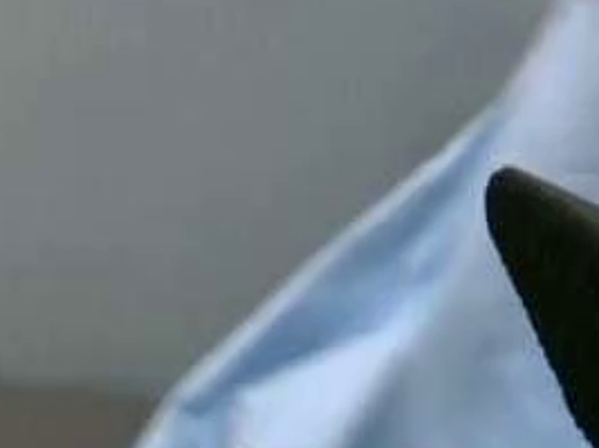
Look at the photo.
### Say whether the spot at pixel [247, 231] is located less than 0.28 m from the camera that shot this. Yes or no?
no

### In three-dimensional space, how far apart are the spot at pixel [478, 30] and the spot at pixel [259, 45], in m?
0.188

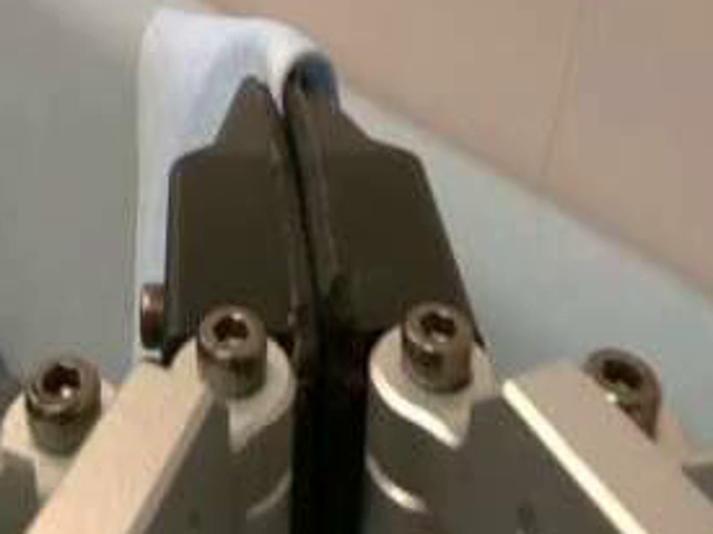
### Say whether the spot at pixel [592, 335] is located less than 0.4 m from the camera that shot this. Yes or no?
no

### In three-dimensional space, how far apart are the spot at pixel [348, 156] and the spot at pixel [493, 304], in m?
0.468

